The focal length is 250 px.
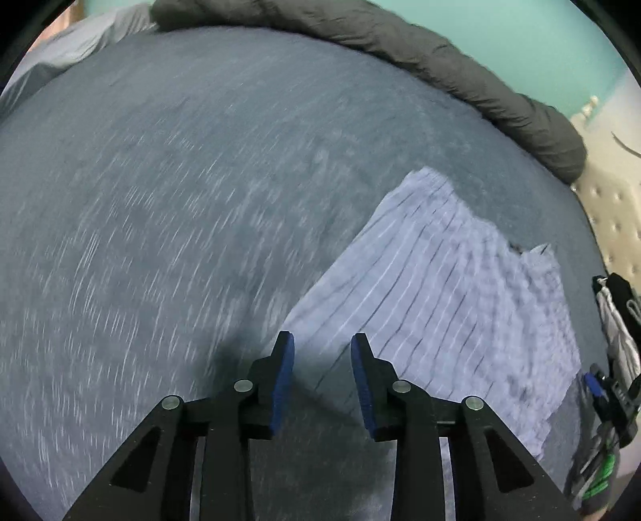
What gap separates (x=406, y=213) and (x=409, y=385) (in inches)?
6.01

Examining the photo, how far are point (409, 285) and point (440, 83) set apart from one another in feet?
2.14

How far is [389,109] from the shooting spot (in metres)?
0.28

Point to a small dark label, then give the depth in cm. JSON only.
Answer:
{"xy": [517, 249], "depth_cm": 23.4}

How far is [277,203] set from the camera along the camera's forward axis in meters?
0.16

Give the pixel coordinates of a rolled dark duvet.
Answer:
(421, 44)

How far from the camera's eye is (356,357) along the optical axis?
105 millimetres

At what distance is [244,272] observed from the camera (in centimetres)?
13.1

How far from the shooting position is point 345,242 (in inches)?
6.32

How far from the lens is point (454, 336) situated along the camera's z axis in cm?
15.3

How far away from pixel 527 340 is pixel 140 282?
0.992 ft

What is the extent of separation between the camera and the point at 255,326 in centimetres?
12.2

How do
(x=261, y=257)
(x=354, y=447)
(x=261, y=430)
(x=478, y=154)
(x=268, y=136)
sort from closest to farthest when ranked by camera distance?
(x=261, y=430) → (x=354, y=447) → (x=261, y=257) → (x=268, y=136) → (x=478, y=154)

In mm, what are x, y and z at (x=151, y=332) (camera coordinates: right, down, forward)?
(-85, 30, 102)

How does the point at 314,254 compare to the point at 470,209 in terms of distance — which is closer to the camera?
the point at 314,254

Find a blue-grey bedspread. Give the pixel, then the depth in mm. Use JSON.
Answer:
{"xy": [168, 209], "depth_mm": 131}

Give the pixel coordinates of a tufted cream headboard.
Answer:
[609,217]

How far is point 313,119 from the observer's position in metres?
0.21

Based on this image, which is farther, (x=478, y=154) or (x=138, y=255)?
(x=478, y=154)

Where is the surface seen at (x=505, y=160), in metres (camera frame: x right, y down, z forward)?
(0.413, -0.252, 0.395)

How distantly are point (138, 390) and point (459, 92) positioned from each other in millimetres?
825
